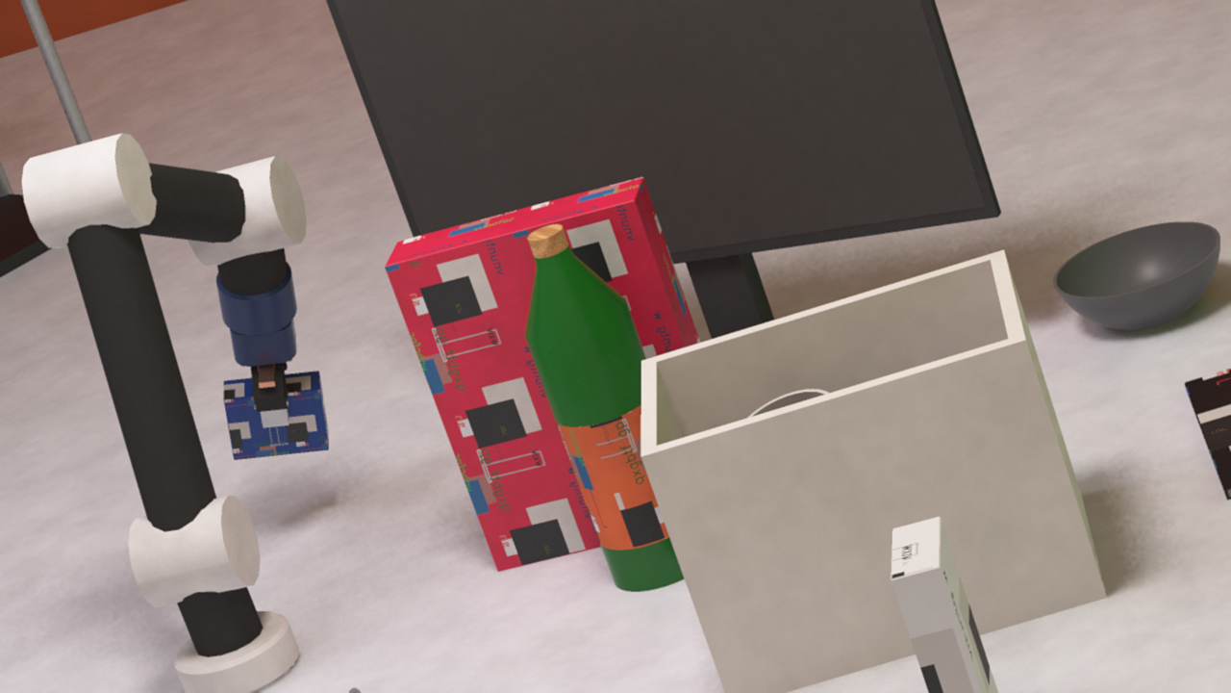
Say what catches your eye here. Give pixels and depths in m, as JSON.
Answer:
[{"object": "box", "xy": [277, 438], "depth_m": 3.771}, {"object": "monitor", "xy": [677, 115], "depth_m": 3.670}]

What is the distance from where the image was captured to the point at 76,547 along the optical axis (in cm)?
396.4

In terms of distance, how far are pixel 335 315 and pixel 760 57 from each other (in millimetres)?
884

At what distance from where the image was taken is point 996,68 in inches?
172.84

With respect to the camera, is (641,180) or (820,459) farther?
(641,180)

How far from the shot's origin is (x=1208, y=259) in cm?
355.8

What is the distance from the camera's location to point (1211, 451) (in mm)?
3294

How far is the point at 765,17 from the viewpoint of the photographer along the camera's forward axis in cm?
358.7

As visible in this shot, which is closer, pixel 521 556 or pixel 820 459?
pixel 820 459

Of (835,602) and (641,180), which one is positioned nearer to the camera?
(835,602)

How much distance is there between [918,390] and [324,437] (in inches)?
33.70

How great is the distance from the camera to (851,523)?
122.61 inches

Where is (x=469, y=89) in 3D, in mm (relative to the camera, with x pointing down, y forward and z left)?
(-233, 3749, 132)

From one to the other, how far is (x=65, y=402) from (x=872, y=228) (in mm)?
1106

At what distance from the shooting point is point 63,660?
3707 mm

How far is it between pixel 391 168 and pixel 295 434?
0.265 m

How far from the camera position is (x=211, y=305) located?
452.2cm

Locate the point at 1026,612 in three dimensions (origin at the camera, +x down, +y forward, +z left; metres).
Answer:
(0.202, 3.140, -0.312)
